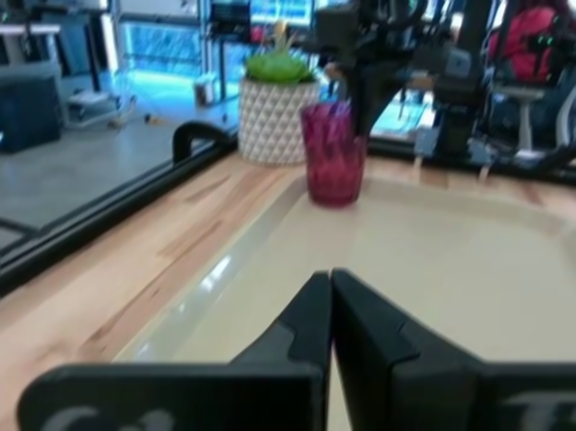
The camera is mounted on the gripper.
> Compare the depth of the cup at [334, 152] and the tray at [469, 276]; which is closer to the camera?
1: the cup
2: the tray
2
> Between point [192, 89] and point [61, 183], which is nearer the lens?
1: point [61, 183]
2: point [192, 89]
1
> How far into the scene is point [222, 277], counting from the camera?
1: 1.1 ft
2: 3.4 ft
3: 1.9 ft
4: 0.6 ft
1
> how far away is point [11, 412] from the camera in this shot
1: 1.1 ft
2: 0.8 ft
2
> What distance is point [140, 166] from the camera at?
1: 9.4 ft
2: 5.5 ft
1
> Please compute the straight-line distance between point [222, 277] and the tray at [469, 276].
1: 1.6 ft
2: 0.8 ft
2
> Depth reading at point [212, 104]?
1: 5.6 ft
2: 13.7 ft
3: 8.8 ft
2
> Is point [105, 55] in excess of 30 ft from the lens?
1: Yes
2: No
2
